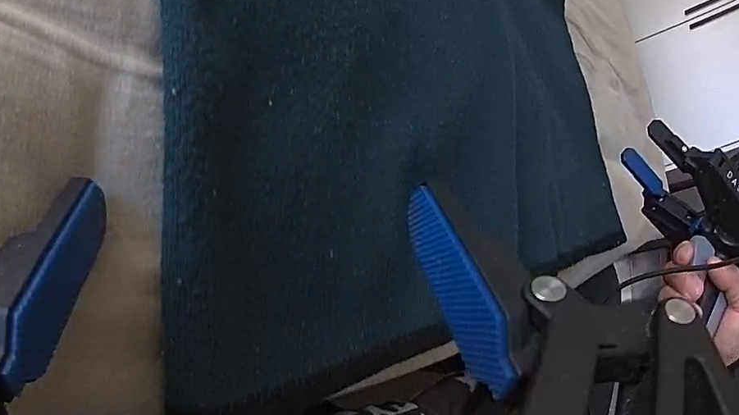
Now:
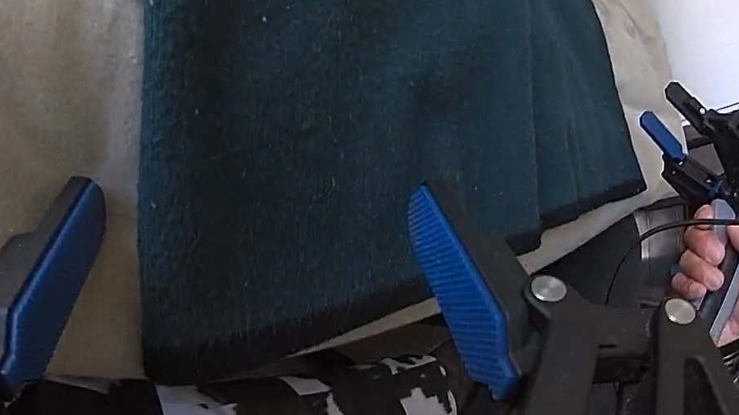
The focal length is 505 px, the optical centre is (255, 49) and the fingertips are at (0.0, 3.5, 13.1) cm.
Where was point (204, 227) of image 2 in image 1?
[218, 297]
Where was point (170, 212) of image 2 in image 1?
[193, 287]
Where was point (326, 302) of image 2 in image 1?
[326, 362]
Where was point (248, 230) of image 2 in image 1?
[256, 299]
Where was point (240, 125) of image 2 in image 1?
[250, 204]
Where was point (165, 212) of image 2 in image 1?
[189, 287]
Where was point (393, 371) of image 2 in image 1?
out of view
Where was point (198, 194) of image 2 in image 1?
[217, 271]
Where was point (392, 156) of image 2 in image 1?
[384, 227]
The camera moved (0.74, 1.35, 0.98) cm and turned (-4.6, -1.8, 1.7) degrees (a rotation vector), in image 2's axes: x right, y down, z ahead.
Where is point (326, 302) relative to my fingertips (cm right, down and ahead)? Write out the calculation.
Same point in image 1: (326, 362)
Lens distortion: too large to triangulate
Estimated depth ≈ 13.5 cm
Right of the camera ≈ 2.1 cm
Down from the camera ≈ 7.5 cm
From the fingertips = (right, down, depth) - fingertips = (2.1, 7.5, 13.5) - (0.0, 3.5, 13.1) = (2.1, 4.0, 0.4) cm
Between the fingers? no
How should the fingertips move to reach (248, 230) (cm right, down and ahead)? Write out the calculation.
Same point in image 1: (256, 299)
Lens distortion: significant, but it mostly cancels in the depth
With the camera's turn undone = (256, 299) rotated by (4.6, 1.8, -1.7) degrees = (278, 250)
Disparity in x = 278 - 248 = 30 px
Pixels from centre = 278 - 255 = 23 px
Depth = (focal length × move right - pixels from centre × move ahead) / disparity = (505 × 0.74 - 23 × 0.98) / 30 = (373.7 - 22.54) / 30 = 351.16 / 30 = 11.7 cm
Right of the camera ≈ -0.2 cm
Down from the camera ≈ 4.4 cm
From the fingertips = (right, down, depth) - fingertips = (-0.2, 4.4, 11.7) - (0.0, 3.5, 13.1) = (-0.2, 0.9, -1.4) cm
Between the fingers? yes
